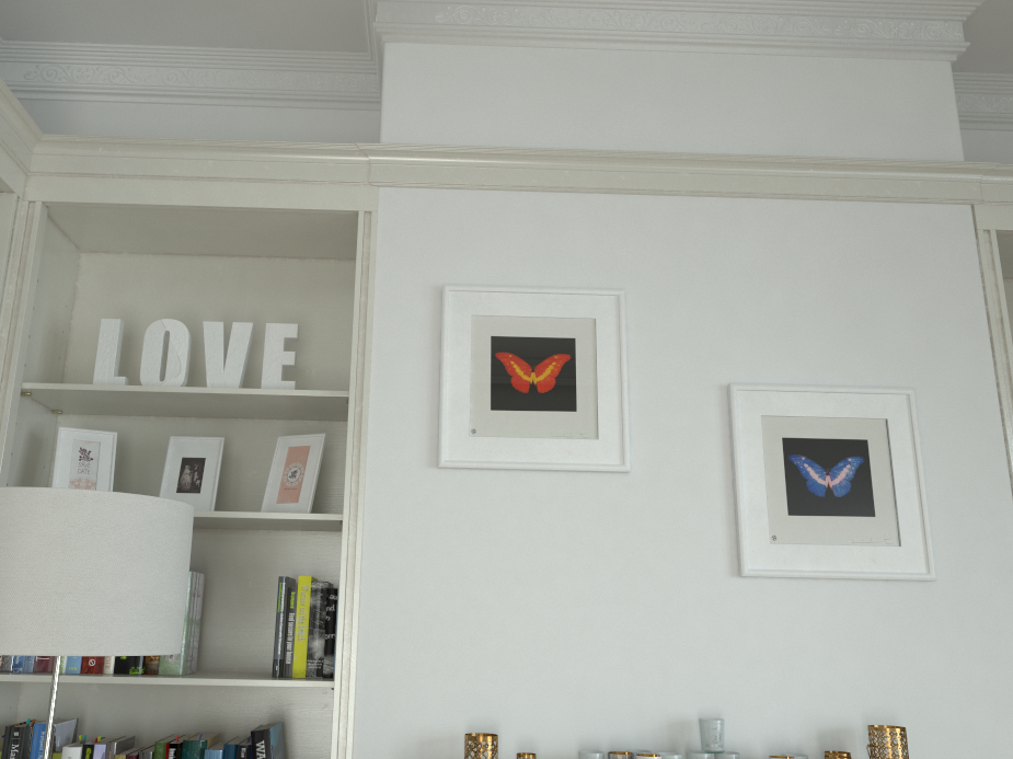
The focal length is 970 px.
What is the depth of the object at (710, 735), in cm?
228.3
